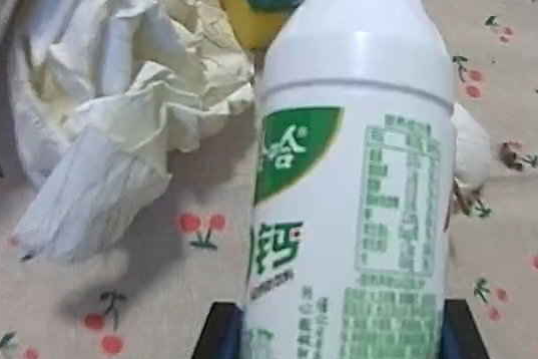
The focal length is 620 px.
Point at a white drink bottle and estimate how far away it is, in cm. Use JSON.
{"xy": [359, 143], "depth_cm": 10.2}
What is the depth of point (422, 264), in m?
0.104
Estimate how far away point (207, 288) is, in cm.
17.8
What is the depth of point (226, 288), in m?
0.180
